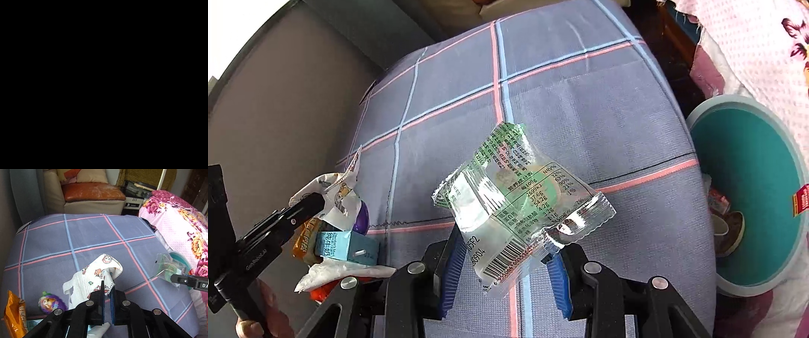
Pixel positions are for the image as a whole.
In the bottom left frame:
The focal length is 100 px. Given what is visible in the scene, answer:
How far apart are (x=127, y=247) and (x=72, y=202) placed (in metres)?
0.761

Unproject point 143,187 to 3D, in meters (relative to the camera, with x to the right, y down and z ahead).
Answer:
(0.541, -0.923, 1.108)

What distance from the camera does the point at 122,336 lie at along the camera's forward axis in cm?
15.9

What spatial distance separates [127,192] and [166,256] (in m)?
1.593

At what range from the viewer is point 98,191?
86.7 centimetres

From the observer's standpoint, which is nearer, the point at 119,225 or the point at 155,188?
the point at 119,225

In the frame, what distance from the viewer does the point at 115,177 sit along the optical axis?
122.0 centimetres

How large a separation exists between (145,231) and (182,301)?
0.312m

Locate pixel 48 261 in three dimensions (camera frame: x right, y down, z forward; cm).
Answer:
(-15.2, 1.8, 24.6)

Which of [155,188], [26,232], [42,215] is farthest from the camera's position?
[155,188]

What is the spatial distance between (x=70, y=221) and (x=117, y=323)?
1.238ft

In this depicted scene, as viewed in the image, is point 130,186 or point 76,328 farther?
point 130,186

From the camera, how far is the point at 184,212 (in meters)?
0.511

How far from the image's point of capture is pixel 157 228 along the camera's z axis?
0.616 meters

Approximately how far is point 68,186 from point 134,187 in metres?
1.106

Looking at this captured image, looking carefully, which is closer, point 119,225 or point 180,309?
point 180,309

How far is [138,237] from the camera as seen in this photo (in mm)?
364

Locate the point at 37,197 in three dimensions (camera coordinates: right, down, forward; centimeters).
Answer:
(-46.2, -39.2, 50.3)

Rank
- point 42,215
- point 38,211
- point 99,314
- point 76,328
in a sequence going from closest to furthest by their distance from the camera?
1. point 76,328
2. point 99,314
3. point 38,211
4. point 42,215

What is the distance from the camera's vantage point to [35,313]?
158 mm

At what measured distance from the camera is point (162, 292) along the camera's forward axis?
0.777ft

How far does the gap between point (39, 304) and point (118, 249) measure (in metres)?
0.263

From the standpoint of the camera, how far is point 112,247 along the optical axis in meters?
0.309
